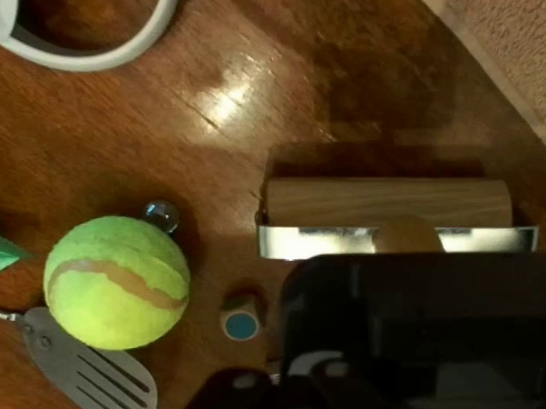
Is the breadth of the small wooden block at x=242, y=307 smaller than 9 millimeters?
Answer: No.
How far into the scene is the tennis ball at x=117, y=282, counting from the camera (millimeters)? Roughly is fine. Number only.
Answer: 247
